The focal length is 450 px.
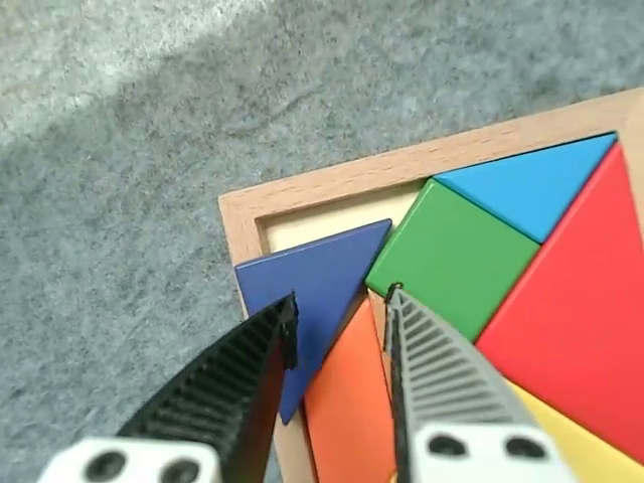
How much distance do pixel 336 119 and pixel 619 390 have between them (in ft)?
0.359

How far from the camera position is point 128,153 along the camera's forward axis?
0.502ft

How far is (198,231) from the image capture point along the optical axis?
0.150m

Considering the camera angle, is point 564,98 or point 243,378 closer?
point 243,378

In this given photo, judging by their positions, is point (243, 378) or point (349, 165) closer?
point (243, 378)

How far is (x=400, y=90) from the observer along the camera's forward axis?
0.451 ft

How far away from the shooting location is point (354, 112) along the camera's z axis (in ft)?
0.459

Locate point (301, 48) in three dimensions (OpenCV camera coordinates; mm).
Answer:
(-6, -60, 142)

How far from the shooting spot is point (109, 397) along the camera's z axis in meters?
0.157

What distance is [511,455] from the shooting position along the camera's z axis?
0.073 metres

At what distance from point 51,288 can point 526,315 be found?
0.154 meters

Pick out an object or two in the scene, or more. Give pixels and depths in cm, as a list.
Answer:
- dark blue triangle [313, 288]: 13.3 cm

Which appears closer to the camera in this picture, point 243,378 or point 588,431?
point 243,378

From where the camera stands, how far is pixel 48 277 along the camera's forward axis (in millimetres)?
159

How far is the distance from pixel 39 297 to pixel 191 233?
6.1 cm

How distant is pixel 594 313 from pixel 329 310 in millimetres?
71

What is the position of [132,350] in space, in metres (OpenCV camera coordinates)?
(-0.064, 0.037, 0.155)

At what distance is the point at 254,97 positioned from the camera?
14.5 cm
